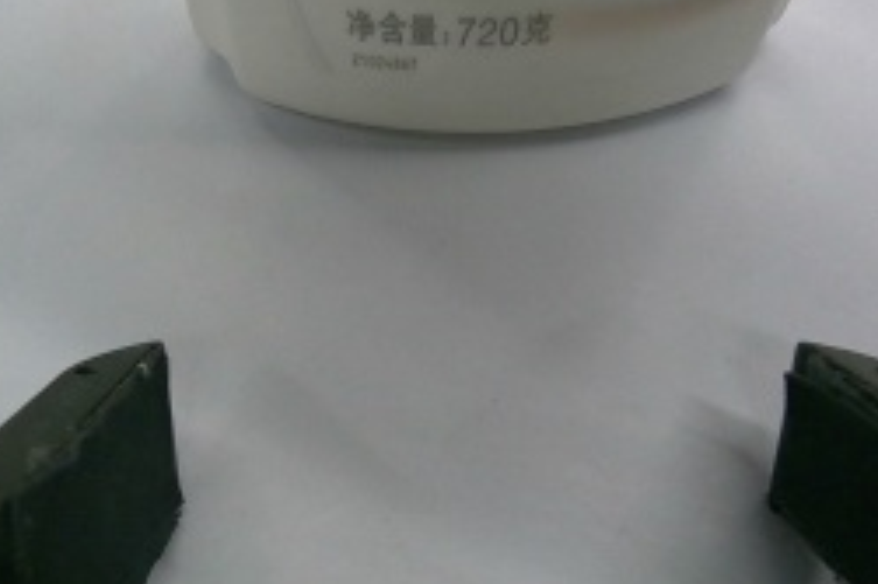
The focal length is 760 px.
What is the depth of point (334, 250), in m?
0.121
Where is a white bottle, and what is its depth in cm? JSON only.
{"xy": [418, 26], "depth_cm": 10.6}
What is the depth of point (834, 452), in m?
0.078
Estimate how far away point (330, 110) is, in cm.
12.4
